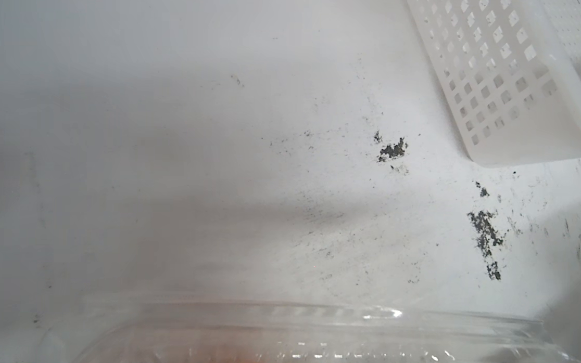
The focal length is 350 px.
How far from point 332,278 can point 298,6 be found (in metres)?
0.182

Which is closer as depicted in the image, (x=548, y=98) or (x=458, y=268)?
(x=548, y=98)

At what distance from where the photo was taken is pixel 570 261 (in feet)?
0.858

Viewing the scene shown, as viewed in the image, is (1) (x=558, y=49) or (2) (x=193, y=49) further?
(2) (x=193, y=49)

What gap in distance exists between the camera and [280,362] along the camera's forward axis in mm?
181

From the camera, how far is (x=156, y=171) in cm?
19.3

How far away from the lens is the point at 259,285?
19.0 cm

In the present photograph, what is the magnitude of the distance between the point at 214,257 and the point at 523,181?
24.8 cm

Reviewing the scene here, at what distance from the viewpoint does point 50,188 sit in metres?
0.177

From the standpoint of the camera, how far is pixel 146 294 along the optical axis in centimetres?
17.4

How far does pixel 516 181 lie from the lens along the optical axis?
269 mm

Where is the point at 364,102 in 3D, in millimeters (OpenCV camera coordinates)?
(54, -53, 248)

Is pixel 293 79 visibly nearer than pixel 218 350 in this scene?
No

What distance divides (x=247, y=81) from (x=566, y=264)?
0.902 feet

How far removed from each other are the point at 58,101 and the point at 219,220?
9.9cm

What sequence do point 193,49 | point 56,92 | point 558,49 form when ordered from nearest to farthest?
point 558,49 → point 56,92 → point 193,49

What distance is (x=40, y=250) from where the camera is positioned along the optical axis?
0.168 metres

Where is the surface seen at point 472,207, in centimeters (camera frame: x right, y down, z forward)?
(13.5, 1.8, 24.8)

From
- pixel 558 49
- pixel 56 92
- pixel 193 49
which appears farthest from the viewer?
pixel 193 49

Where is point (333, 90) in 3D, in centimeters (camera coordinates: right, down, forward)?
(3.1, -5.9, 24.3)

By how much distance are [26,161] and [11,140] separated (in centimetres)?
1.2

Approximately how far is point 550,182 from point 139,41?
32.5 centimetres

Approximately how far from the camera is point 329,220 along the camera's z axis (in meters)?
0.213
